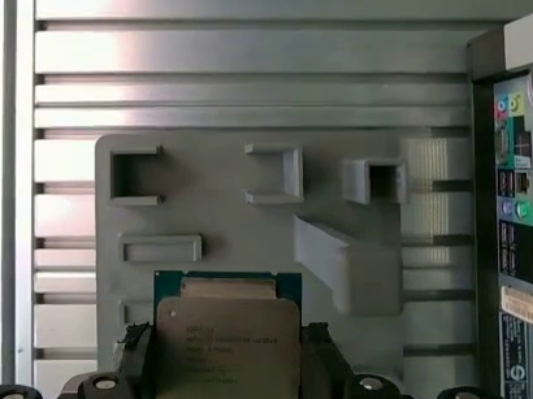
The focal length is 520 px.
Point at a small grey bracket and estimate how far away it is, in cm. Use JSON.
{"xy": [291, 154], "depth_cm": 33.9}
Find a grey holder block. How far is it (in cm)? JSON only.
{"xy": [369, 180], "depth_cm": 36.0}
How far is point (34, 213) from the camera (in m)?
0.376
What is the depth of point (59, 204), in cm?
37.5
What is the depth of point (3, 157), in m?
0.374
